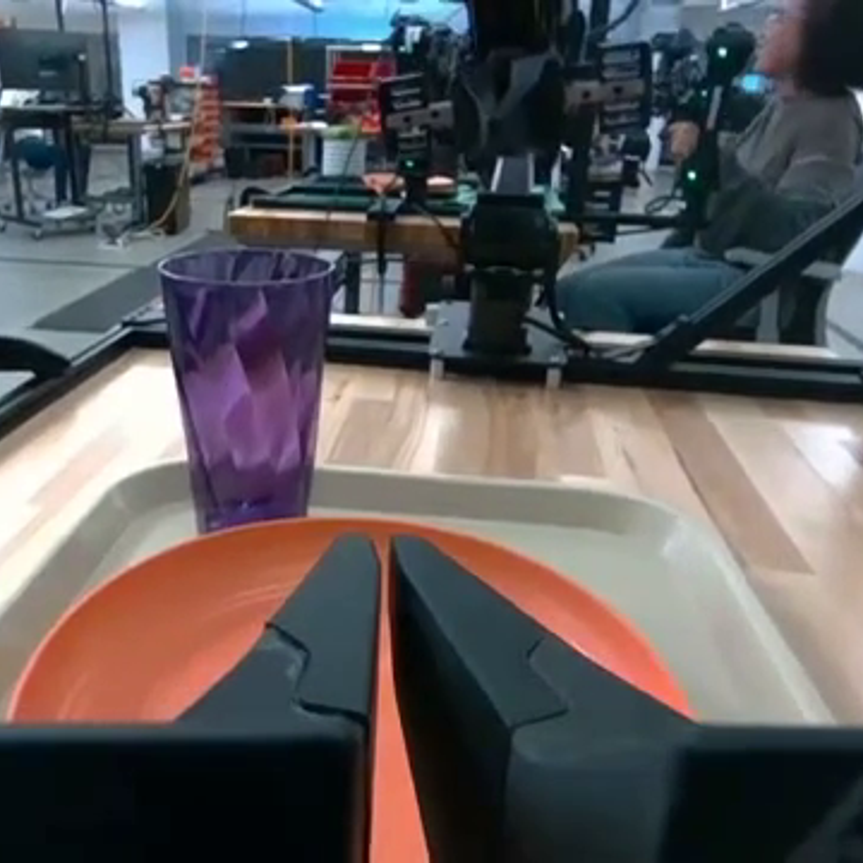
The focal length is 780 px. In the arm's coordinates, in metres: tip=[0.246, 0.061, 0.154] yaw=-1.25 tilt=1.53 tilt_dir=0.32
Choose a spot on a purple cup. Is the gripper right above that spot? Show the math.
Purple cup: at (245, 296)
Where the gripper would land: below the image
Error right in the image ≈ -0.048 m
Error up in the image ≈ 0.264 m
Image right, in the arm's axes = (cos(yaw), sin(yaw)) = (cos(-1.25), sin(-1.25)) = (0.315, -0.949)
Image up, in the arm's axes = (-sin(yaw), cos(yaw)) = (0.949, 0.315)
Move = error right × image right + error up × image up = -0.048 × (0.315, -0.949) + 0.264 × (0.949, 0.315) = (0.235, 0.129) m
Target = tip + move = (0.246, 0.061) + (0.235, 0.129) = (0.481, 0.190) m
Length of the move = √(0.235² + 0.129²) = 0.268 m
Lined up (within 0.02 m)? 0.268 ≥ 0.02, so no
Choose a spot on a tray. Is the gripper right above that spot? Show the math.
Tray: at (646, 559)
Where the gripper would land: below the image
Error right in the image ≈ 0.171 m
Error up in the image ≈ 0.286 m
Image right, in the arm's axes = (cos(yaw), sin(yaw)) = (cos(-1.25), sin(-1.25)) = (0.315, -0.949)
Image up, in the arm's axes = (-sin(yaw), cos(yaw)) = (0.949, 0.315)
Move = error right × image right + error up × image up = 0.171 × (0.315, -0.949) + 0.286 × (0.949, 0.315) = (0.325, -0.072) m
Target = tip + move = (0.246, 0.061) + (0.325, -0.072) = (0.571, -0.011) m
Length of the move = √(0.325² + (-0.072)²) = 0.333 m
Lined up (within 0.02 m)? 0.333 ≥ 0.02, so no
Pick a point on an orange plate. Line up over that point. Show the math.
Orange plate: at (161, 631)
Where the gripper would land: below the image
Error right in the image ≈ -0.078 m
Error up in the image ≈ 0.174 m
Image right, in the arm's axes = (cos(yaw), sin(yaw)) = (cos(-1.25), sin(-1.25)) = (0.315, -0.949)
Image up, in the arm's axes = (-sin(yaw), cos(yaw)) = (0.949, 0.315)
Move = error right × image right + error up × image up = -0.078 × (0.315, -0.949) + 0.174 × (0.949, 0.315) = (0.141, 0.129) m
Target = tip + move = (0.246, 0.061) + (0.141, 0.129) = (0.387, 0.190) m
Length of the move = √(0.141² + 0.129²) = 0.191 m
Lined up before moving (within 0.02 m)? 0.191 ≥ 0.02, so no
